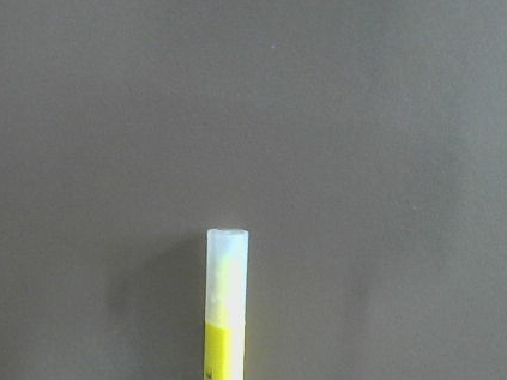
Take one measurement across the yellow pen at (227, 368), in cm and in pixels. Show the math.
Real size ~ 1.5 cm
Edges: (204, 368), (242, 369)
Size in the image = sqrt((242 - 204)**2 + (369 - 368)**2) = 38 px
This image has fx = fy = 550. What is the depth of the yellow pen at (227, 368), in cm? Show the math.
Distance from the camera = focal length * real size / size in the image = 550 * 1.5 / 38 = 21.7 cm
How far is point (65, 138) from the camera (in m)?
0.209
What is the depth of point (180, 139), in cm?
21.0
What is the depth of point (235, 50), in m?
0.206
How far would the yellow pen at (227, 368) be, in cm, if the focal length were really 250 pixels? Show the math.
Distance from the camera = focal length * real size / size in the image = 250 * 1.5 / 38 = 9.9 cm
